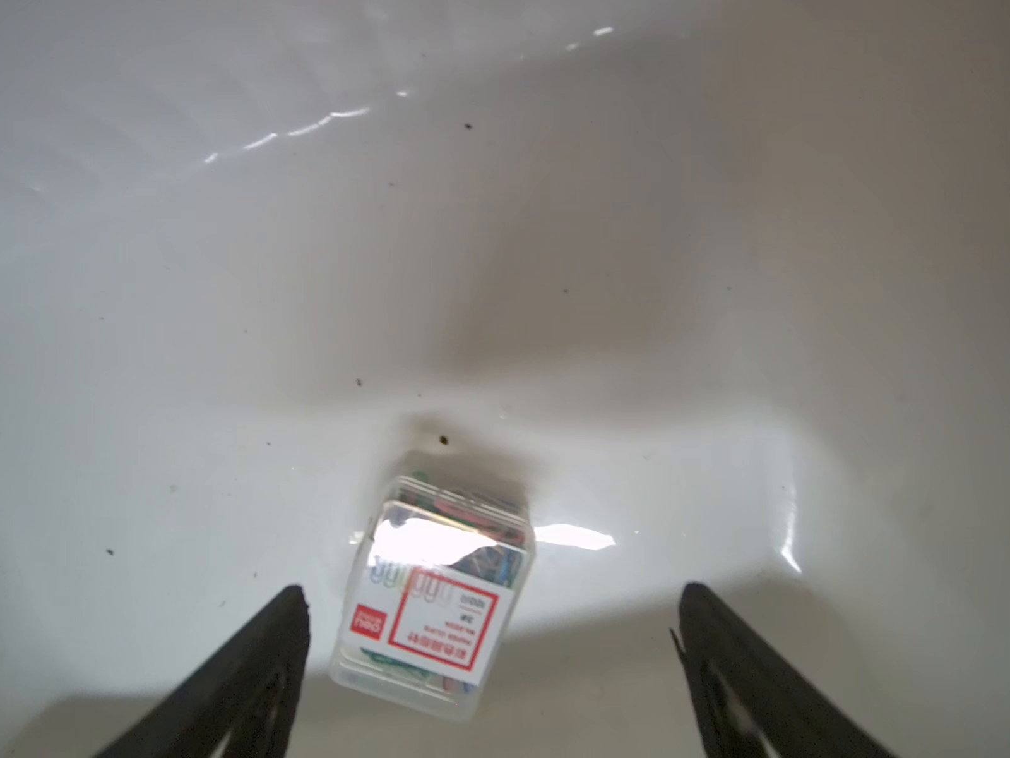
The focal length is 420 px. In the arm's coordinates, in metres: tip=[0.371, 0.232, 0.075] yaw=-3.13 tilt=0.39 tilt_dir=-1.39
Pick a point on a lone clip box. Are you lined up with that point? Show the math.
Lone clip box: pixel (438, 590)
Where the gripper would land: (498, 532)
Gap right in the image ≈ -0.019 m
Gap up in the image ≈ -0.018 m
Image right, in the arm's axes = (cos(yaw), sin(yaw)) = (cos(-3.13), sin(-3.13)) = (-1.000, -0.012)
Image up, in the arm's axes = (-sin(yaw), cos(yaw)) = (0.012, -1.000)
Move = gap right × image right + gap up × image up = -0.019 × (-1.000, -0.012) + (-0.018) × (0.012, -1.000) = (0.019, 0.018) m
New position = tip + move = (0.371, 0.232) + (0.019, 0.018) = (0.390, 0.250) m
Distance to move = √(0.019² + 0.018²) = 0.026 m
Lined up (within 0.02 m)? 0.026 ≥ 0.02, so no
